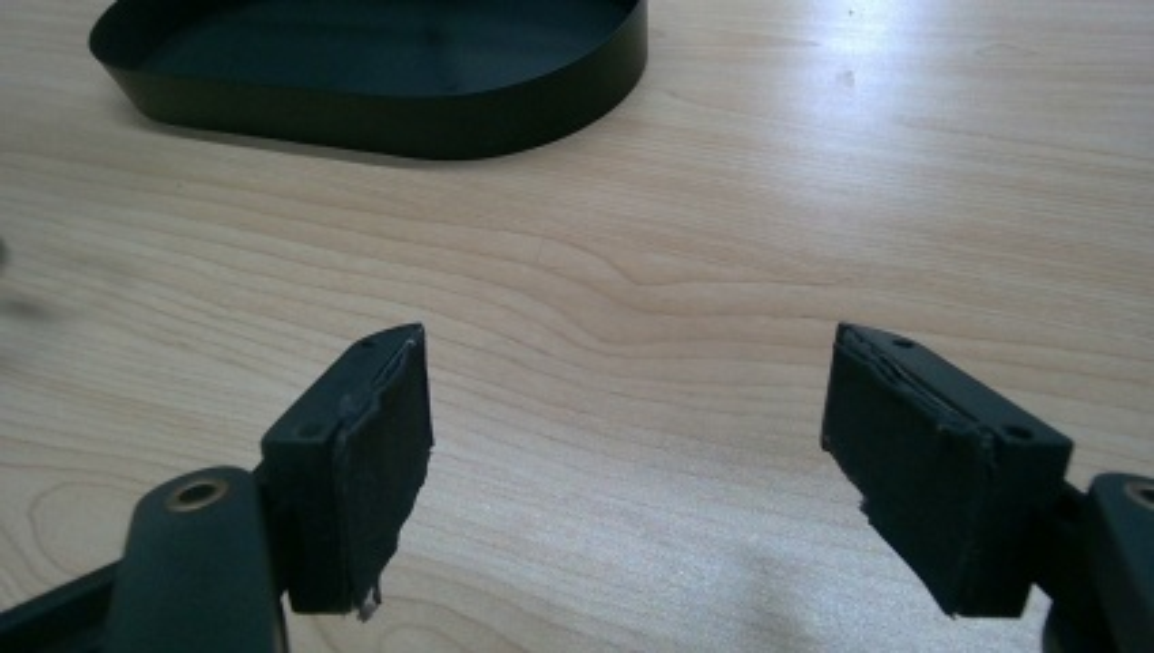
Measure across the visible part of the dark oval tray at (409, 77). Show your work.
Real size ≈ 25.0 cm
Edge pixels: (115, 78), (638, 78)
Size in the image = 638 − 115 = 523 px
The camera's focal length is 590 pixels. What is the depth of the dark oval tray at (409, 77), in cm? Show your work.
Distance from the camera = focal length × real size ÷ size in the image = 590 × 25.0 ÷ 523 = 28.2 cm
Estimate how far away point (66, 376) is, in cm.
20.0
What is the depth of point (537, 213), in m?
0.22
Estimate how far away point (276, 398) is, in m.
0.18
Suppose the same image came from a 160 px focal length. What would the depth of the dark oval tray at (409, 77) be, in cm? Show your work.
Distance from the camera = focal length × real size ÷ size in the image = 160 × 25.0 ÷ 523 = 7.6 cm
